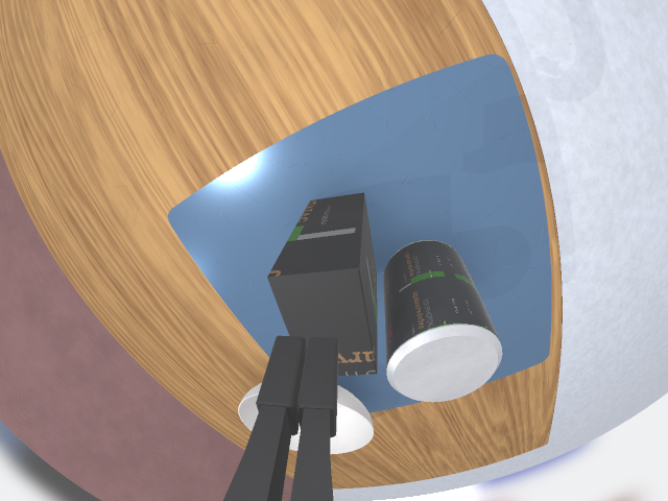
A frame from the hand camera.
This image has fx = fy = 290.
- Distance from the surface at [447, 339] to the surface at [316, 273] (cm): 7.9 centimetres
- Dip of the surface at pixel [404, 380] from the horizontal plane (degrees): 0 deg
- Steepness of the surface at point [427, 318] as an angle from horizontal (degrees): 90 deg
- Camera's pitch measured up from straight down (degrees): 29 deg
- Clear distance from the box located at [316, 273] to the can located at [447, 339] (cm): 0.6 centimetres
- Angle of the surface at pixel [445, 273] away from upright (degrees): 0 deg
